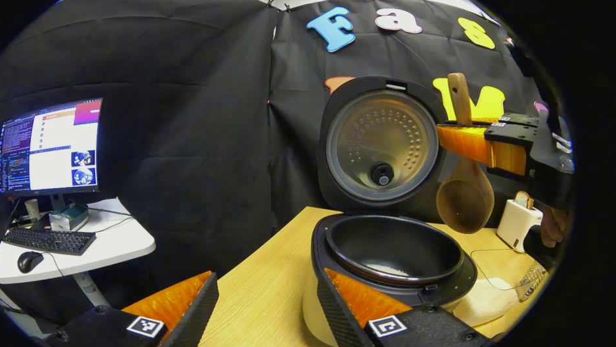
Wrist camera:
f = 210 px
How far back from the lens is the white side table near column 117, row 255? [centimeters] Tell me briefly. Looks like 26.3 centimeters.
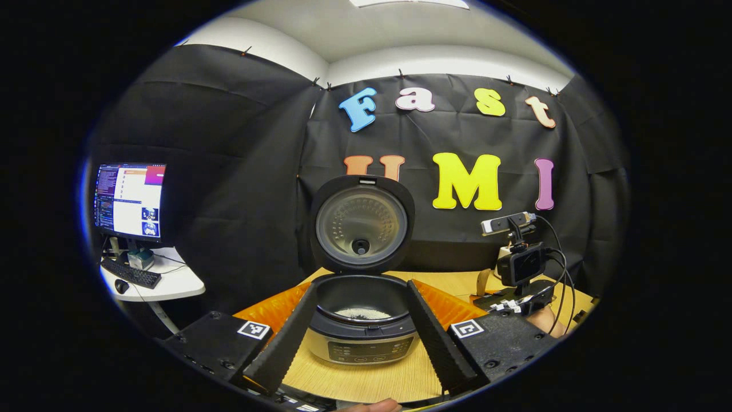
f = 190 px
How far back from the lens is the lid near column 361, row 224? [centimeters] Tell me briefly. Looks like 40.6 centimeters.
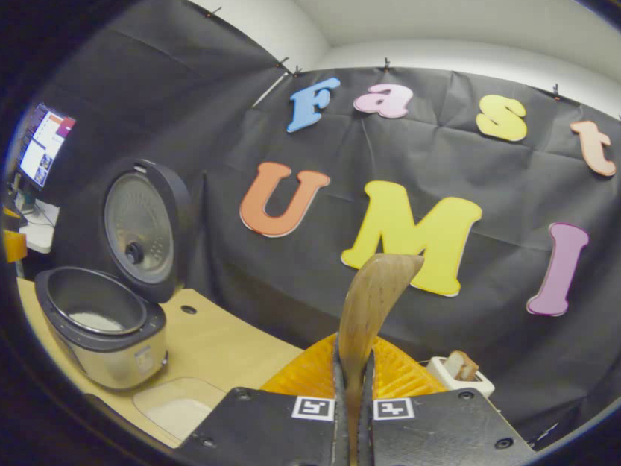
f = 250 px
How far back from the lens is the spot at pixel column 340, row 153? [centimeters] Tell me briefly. Looks like 84.1 centimeters.
